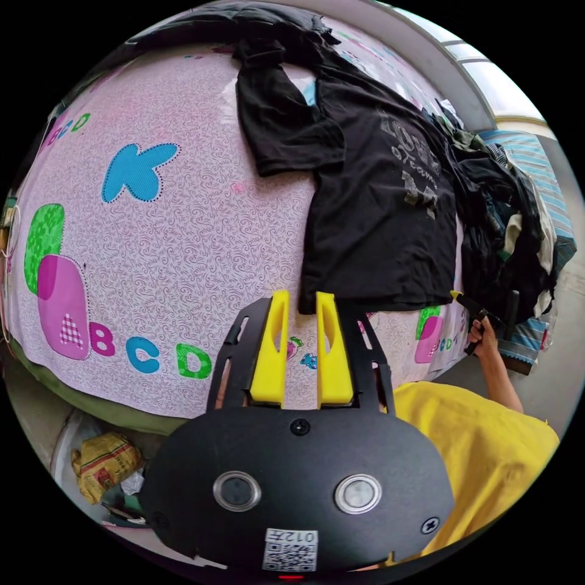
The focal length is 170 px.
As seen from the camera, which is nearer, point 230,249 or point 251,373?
point 251,373

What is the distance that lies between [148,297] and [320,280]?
0.21 meters

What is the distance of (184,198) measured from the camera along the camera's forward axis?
0.15m

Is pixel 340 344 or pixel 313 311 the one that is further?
pixel 313 311

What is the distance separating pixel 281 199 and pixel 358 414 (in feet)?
0.70

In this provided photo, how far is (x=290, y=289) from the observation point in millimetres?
207

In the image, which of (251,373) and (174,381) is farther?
(174,381)

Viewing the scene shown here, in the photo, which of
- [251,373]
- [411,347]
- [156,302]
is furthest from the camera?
[411,347]

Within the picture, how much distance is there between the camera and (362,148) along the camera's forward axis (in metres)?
0.21

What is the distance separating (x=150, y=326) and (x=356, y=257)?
11.32 inches

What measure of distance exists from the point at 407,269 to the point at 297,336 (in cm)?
24.8

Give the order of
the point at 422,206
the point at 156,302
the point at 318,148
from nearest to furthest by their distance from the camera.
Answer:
the point at 156,302, the point at 318,148, the point at 422,206

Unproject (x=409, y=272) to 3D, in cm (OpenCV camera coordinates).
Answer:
(22.6, -5.0, 29.0)

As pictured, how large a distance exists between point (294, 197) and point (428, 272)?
12.95 inches

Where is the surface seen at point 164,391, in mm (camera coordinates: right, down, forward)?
(-169, 121, 162)

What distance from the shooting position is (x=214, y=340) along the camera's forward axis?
0.593ft

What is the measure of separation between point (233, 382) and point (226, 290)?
0.434 feet

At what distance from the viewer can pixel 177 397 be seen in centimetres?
17.0

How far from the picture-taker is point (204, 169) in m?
0.15

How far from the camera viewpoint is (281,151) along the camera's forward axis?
0.539ft

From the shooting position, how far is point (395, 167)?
24.6 cm

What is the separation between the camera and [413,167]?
10.36 inches

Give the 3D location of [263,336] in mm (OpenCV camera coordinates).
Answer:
(-16, 20, 86)
